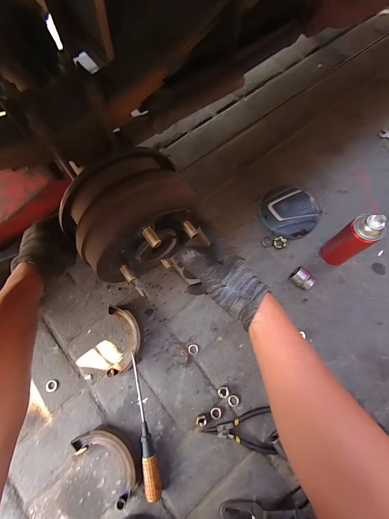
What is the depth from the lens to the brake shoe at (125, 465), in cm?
45.0
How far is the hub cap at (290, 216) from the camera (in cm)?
61.3
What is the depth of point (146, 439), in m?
0.457
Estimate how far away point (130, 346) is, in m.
0.493
